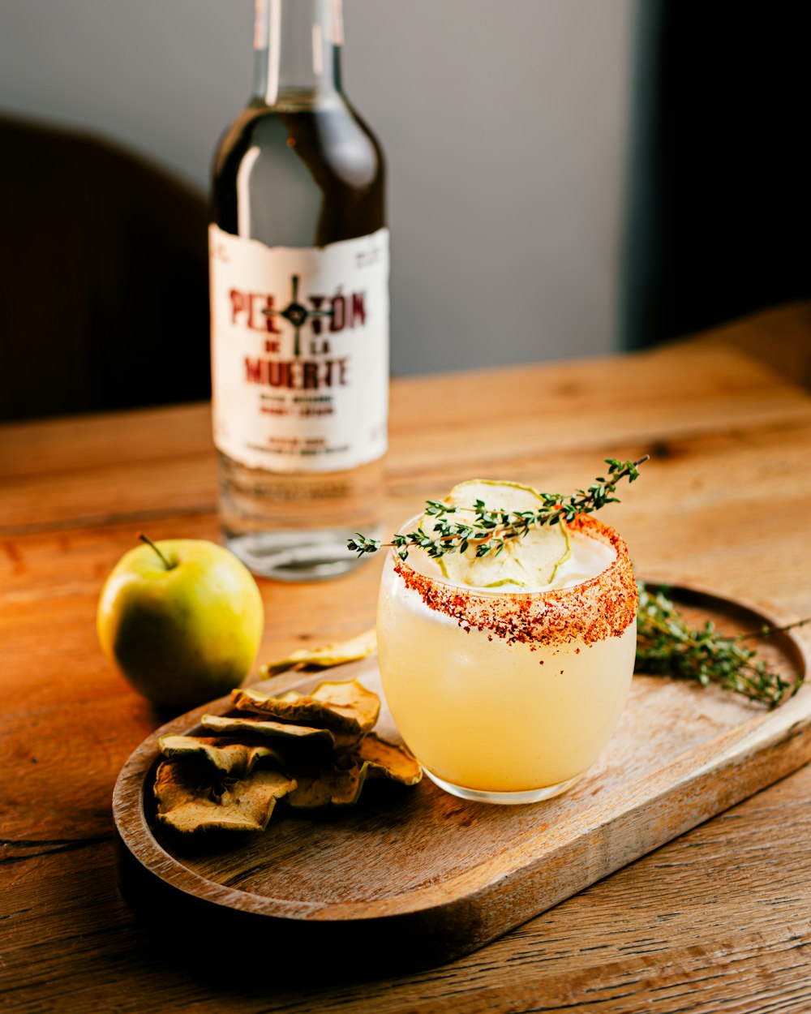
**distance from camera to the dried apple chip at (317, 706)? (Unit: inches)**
26.5 inches

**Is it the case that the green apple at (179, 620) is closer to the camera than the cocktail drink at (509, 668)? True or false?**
false

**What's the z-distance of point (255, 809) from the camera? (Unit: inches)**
25.4 inches

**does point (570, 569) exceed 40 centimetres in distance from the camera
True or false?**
true

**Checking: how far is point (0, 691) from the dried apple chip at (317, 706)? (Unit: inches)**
6.7 inches

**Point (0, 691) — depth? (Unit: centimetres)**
77.2 centimetres

